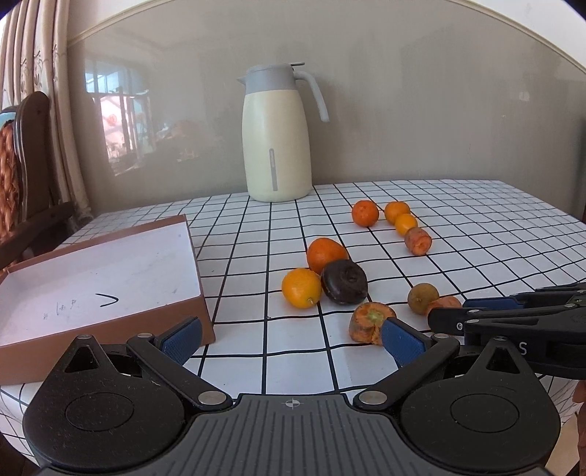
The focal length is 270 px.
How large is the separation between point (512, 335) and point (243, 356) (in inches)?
6.79

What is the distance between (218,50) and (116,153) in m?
0.363

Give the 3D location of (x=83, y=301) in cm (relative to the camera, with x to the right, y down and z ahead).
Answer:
(-24.7, 5.8, 25.0)

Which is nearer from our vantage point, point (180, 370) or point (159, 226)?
point (180, 370)

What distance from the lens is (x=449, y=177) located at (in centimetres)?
63.4

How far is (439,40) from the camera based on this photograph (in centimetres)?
46.6

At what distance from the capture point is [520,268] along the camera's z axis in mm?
245

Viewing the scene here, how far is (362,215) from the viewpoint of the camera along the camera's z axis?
368 millimetres

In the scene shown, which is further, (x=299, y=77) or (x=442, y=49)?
(x=442, y=49)

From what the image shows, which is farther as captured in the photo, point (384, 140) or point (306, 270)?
point (384, 140)

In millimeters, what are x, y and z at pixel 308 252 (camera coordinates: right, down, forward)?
(15, 0, 267)

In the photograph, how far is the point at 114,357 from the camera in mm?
77

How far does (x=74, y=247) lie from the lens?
0.971ft

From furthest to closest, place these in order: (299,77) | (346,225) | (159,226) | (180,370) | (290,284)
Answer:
(299,77)
(346,225)
(159,226)
(290,284)
(180,370)

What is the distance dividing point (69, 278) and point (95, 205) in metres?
0.439

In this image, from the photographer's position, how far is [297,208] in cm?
47.1

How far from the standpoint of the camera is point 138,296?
0.261 m

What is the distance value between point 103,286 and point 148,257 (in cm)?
7.8

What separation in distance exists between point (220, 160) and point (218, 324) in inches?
18.93

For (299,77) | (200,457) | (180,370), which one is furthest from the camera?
(299,77)

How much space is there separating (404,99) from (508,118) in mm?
378

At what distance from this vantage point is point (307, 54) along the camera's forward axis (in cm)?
49.9

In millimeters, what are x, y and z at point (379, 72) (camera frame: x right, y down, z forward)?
(203, -424, 518)
